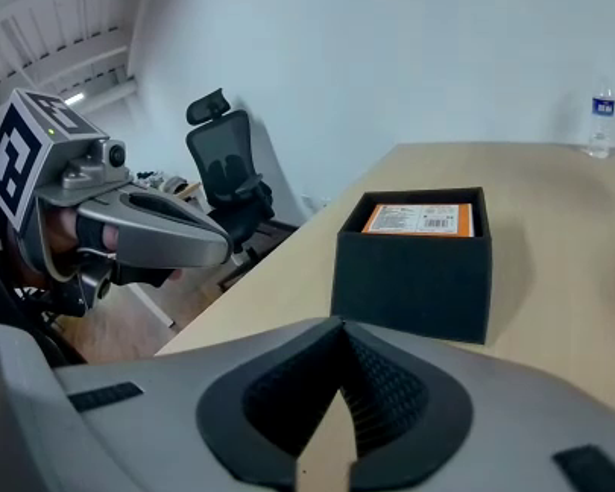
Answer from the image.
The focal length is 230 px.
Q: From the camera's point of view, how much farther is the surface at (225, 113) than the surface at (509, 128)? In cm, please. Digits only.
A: 92.3
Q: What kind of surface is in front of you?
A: A light wooden tabletop
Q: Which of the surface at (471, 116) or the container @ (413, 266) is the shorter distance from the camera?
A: container @ (413, 266)
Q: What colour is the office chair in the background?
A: The office chair is black.
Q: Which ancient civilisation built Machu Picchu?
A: The Inca
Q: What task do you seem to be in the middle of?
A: I seem to be packing or unpacking a box on the table using two grippers.
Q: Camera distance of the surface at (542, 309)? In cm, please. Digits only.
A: 19.4
